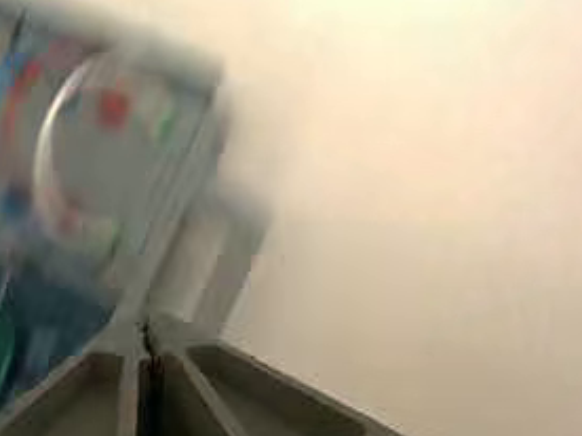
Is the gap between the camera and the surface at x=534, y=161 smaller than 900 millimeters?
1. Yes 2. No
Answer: 1
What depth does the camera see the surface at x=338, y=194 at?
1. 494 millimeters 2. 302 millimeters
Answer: 1
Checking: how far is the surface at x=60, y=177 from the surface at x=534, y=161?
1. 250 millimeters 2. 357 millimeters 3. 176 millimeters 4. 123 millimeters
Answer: 1
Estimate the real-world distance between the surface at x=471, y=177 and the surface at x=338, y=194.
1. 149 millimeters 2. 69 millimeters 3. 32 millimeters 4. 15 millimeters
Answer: 2
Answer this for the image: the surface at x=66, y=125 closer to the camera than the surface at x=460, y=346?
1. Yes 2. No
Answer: 1
